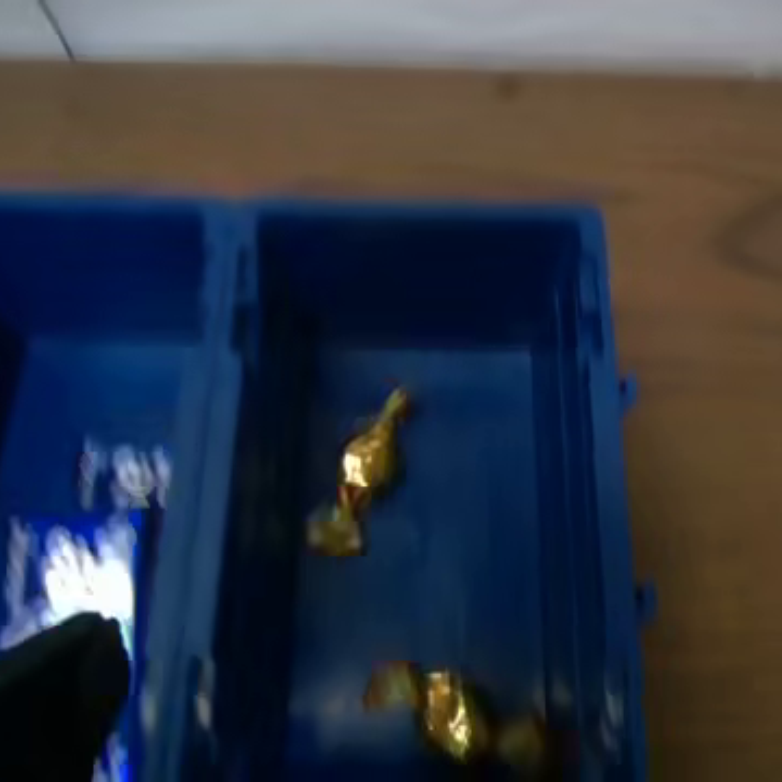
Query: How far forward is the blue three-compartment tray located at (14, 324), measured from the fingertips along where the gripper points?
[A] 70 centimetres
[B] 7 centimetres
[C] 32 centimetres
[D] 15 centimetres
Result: D
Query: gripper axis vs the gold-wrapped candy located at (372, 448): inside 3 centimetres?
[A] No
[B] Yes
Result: A
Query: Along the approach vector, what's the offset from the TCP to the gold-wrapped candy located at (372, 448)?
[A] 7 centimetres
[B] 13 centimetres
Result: B
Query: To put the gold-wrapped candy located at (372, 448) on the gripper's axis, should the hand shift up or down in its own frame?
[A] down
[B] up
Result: A
